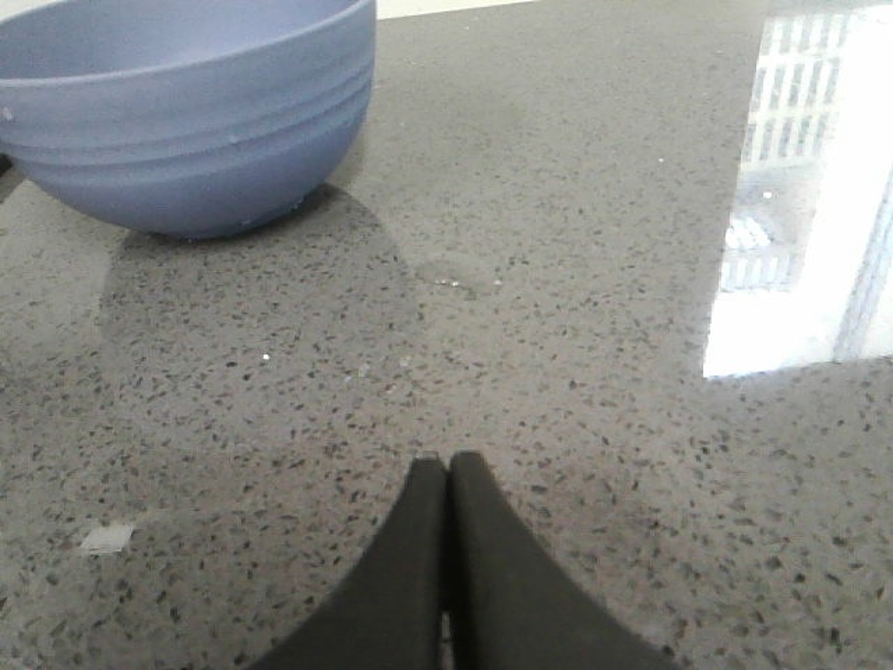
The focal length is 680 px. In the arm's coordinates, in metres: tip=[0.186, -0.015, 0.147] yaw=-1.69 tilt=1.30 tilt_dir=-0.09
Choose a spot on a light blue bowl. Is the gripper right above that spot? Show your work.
Light blue bowl: at (172, 117)
Going straight down, the gripper lands at: (474, 605)
Offset right in the image: about -0.075 m
Offset up in the image: about 0.121 m
Image right, in the arm's axes = (cos(yaw), sin(yaw)) = (cos(-1.69), sin(-1.69)) = (-0.119, -0.993)
Image up, in the arm's axes = (-sin(yaw), cos(yaw)) = (0.993, -0.119)
Move = offset right * image right + offset up * image up = -0.075 * (-0.119, -0.993) + 0.121 * (0.993, -0.119) = (0.129, 0.060) m
New position = tip + move = (0.186, -0.015) + (0.129, 0.060) = (0.315, 0.045) m
Length of the move = sqrt(0.129^2 + 0.060^2) = 0.142 m
Lined up (within 0.02 m)? 0.142 >= 0.02, so no
